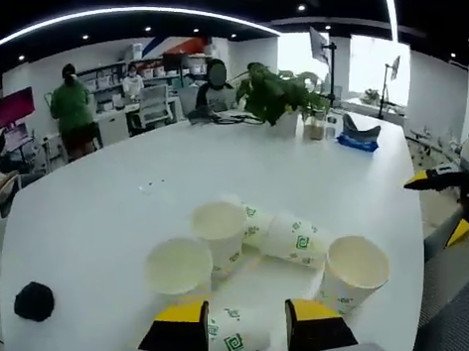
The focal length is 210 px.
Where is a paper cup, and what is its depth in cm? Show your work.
Location: (216, 220)
Opposite edges: (210, 203), (237, 262)
Apparent span = sqrt((237 - 210)^2 + (262 - 203)^2) = 65 px
Physical span: about 8.4 cm
Depth = focal length * physical span / apparent span = 210 * 8.4 / 65 = 27.1 cm
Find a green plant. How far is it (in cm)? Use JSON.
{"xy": [271, 93], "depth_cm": 69.2}
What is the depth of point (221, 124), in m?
1.032
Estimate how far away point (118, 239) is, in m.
0.330
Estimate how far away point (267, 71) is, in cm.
73.9
